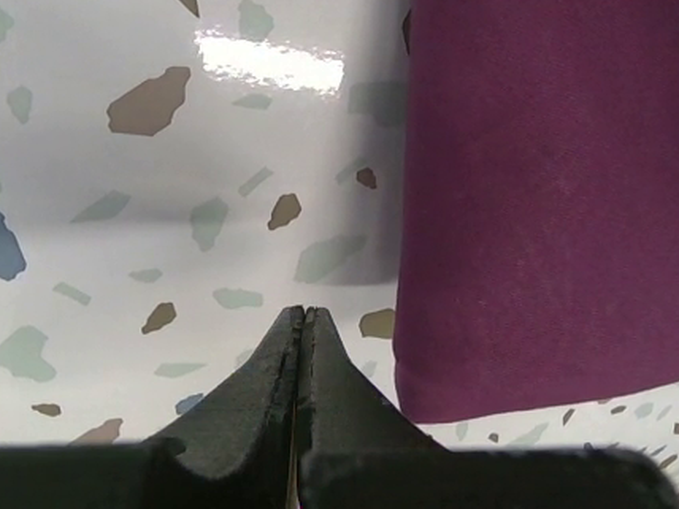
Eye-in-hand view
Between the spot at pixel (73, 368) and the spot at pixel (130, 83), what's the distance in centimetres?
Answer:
9.0
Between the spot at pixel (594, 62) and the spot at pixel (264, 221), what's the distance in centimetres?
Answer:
9.4
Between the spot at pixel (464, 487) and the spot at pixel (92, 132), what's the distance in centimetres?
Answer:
13.2
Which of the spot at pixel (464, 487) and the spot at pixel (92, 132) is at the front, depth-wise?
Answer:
spot at pixel (464, 487)
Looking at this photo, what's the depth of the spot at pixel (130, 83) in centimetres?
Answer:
13.7
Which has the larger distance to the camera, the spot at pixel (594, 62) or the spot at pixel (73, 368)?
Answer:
spot at pixel (73, 368)
